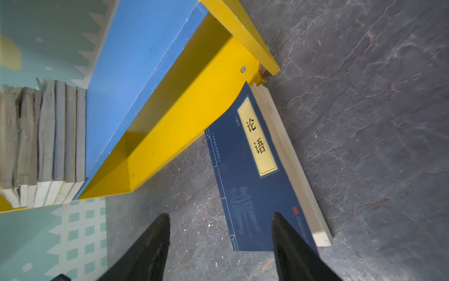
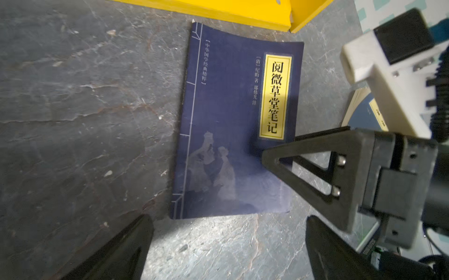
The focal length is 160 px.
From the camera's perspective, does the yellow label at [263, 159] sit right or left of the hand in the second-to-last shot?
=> right
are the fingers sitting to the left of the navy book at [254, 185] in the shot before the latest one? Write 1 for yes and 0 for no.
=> 1
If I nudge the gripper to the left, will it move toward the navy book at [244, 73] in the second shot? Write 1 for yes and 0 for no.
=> 0
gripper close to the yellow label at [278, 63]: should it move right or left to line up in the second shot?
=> right
